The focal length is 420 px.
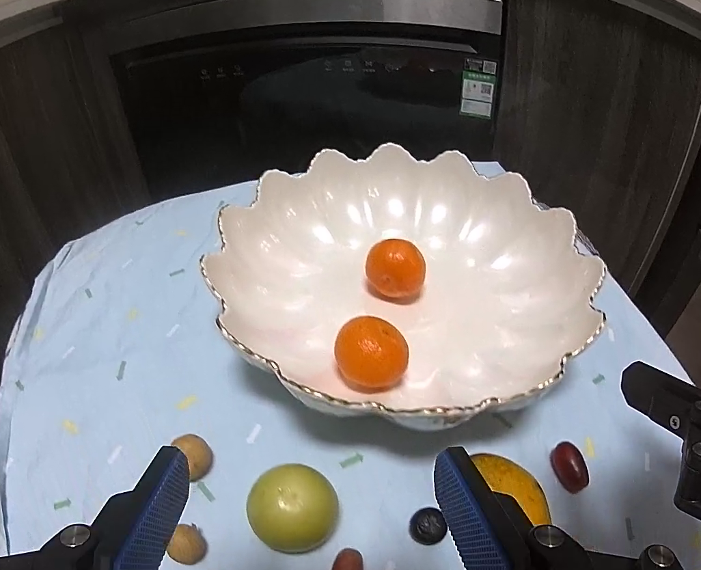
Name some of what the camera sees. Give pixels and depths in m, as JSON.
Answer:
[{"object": "green fruit", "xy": [293, 508], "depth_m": 0.174}, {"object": "white bowl", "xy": [522, 262], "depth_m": 0.332}, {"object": "bench", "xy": [98, 358], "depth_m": 0.280}]

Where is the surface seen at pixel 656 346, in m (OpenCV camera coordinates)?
(0.260, 0.040, 0.283)

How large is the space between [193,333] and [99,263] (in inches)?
6.27

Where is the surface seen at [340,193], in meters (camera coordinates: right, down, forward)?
(-0.008, -0.083, 0.375)

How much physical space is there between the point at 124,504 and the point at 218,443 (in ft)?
0.573

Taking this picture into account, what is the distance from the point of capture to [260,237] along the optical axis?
327mm

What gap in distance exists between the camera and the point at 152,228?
410 mm

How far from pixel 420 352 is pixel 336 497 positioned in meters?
0.122

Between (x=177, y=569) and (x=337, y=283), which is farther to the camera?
(x=337, y=283)

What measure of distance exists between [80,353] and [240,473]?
0.173 metres

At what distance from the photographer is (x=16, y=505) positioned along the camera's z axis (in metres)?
0.183

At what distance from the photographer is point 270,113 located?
1.900 ft

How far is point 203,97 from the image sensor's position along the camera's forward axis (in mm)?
572

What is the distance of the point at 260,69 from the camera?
20.96 inches

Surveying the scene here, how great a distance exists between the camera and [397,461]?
0.758ft

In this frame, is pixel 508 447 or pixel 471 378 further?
pixel 471 378

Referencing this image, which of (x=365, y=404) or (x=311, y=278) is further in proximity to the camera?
(x=311, y=278)

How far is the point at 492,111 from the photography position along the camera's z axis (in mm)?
515
